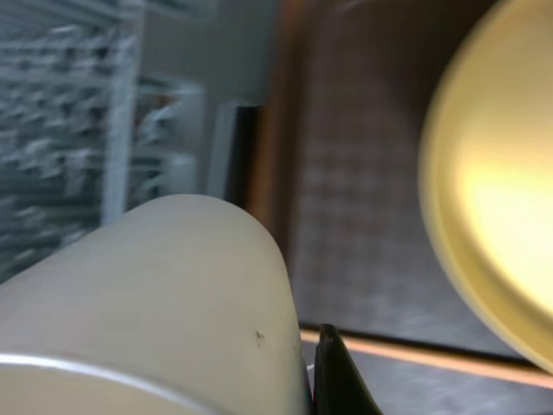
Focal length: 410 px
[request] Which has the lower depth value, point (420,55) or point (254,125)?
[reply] point (420,55)
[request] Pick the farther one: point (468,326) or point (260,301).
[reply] point (468,326)
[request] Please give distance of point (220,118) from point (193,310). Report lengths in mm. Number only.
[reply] 195
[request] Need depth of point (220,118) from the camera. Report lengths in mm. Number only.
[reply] 253
